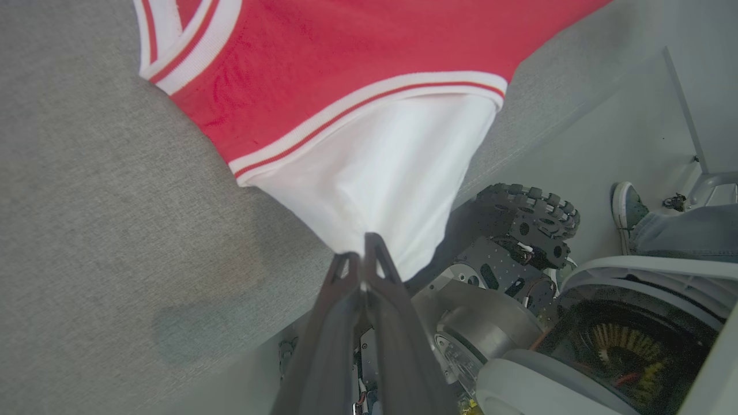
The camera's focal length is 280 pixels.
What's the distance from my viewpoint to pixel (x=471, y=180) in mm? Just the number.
245

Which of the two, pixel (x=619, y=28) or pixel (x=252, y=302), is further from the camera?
pixel (x=619, y=28)

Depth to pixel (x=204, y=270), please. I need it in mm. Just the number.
164

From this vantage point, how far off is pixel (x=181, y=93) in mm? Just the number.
148

